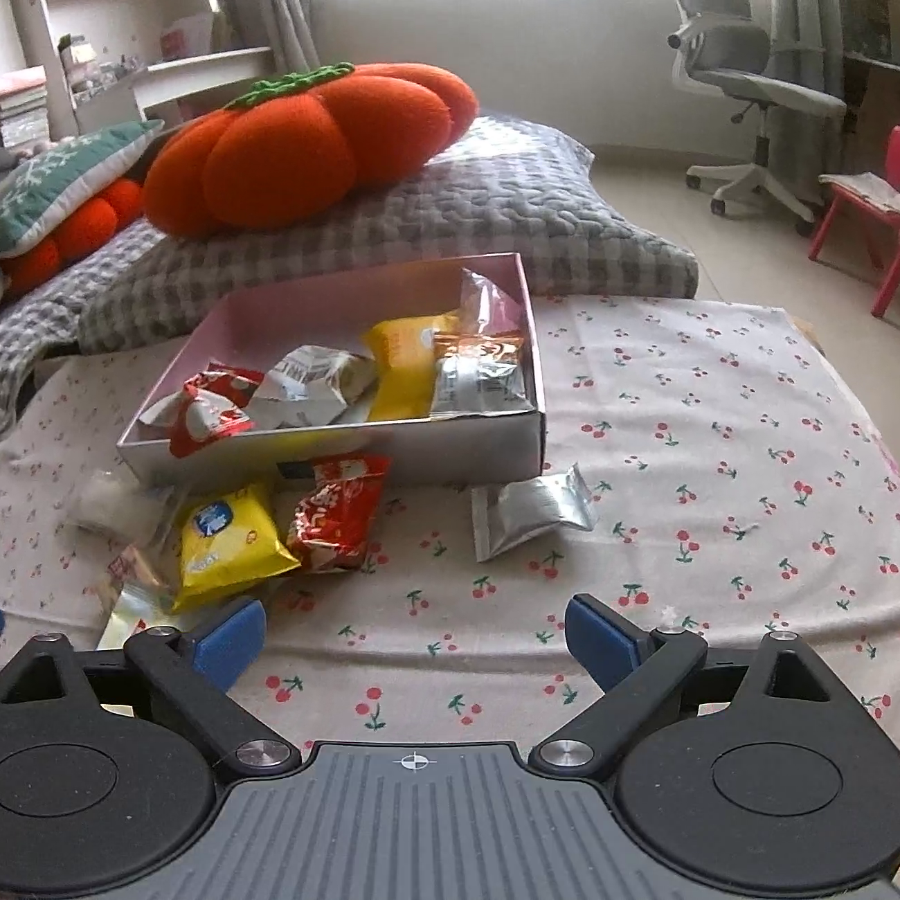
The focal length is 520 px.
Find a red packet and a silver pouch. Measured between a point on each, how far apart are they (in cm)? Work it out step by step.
Red packet: at (335, 515), depth ≈ 23.8 cm
Silver pouch: at (529, 519), depth ≈ 23.2 cm
Offset in the image plane ≈ 8.9 cm
Depth offset = 23.8 − 23.2 = 0.6 cm
Straight-line distance = √(offset in the image plane² + depth offset²) = √(8.9² + 0.6²) = 8.9 cm
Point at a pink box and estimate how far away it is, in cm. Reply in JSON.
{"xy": [345, 305], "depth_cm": 41.3}
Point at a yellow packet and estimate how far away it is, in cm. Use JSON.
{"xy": [228, 547], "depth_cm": 23.5}
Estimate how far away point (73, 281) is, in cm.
55.9
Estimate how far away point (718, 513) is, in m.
0.23
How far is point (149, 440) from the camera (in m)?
0.30
